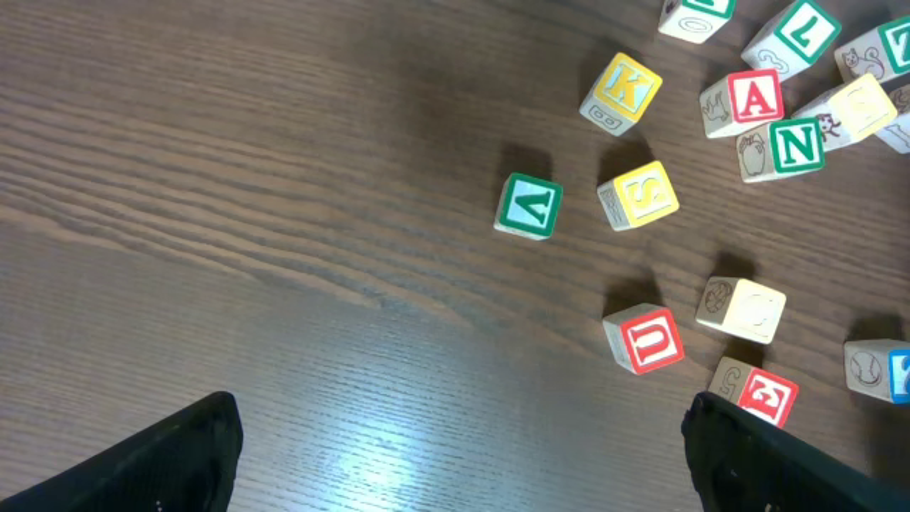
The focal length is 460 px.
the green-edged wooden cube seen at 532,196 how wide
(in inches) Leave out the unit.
1.2
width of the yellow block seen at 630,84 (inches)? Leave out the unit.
1.2
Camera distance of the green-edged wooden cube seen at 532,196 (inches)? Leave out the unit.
10.1
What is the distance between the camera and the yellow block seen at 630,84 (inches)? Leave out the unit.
10.2
